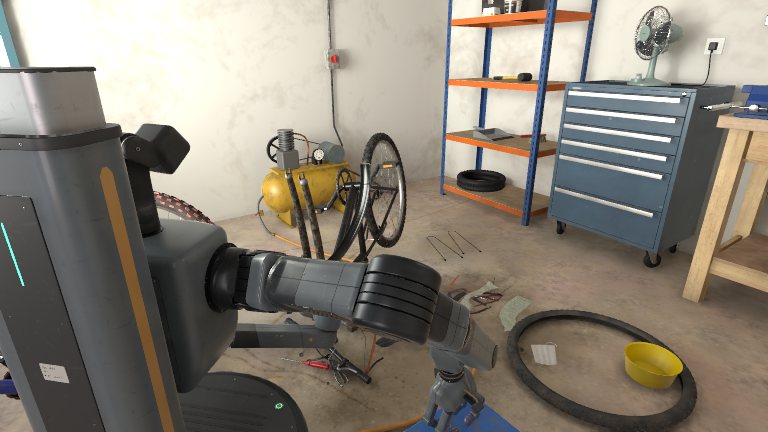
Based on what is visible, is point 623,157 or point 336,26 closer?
point 623,157

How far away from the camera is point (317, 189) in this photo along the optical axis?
2954 mm

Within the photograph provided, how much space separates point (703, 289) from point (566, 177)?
36.26 inches

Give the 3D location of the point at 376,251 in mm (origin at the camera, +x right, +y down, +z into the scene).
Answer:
(-46, 218, 2582)

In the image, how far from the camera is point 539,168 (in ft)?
10.778

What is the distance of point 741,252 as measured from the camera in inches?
78.19

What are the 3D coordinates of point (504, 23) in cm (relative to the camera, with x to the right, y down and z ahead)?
(93.6, -149.6, 327.3)

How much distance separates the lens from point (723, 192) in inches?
72.86

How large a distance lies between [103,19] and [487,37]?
2663 mm

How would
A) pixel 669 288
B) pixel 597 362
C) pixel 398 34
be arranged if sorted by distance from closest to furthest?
pixel 597 362
pixel 669 288
pixel 398 34

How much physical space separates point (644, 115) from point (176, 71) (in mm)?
2703

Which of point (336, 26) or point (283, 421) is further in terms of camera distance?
point (336, 26)

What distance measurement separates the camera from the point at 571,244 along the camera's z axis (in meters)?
2.665

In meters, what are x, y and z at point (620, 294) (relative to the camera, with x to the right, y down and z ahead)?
(1.182, 0.392, 2.105)

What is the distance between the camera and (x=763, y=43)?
6.796ft

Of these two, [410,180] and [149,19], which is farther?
[410,180]

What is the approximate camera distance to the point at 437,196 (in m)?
3.588

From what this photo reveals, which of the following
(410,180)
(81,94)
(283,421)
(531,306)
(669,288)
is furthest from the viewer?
(410,180)

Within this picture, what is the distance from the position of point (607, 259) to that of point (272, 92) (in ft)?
8.083

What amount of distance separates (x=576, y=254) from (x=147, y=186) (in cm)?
238.2

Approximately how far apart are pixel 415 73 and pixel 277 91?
1268 mm

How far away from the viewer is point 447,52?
322.6 cm

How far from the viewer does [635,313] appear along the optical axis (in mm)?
1950
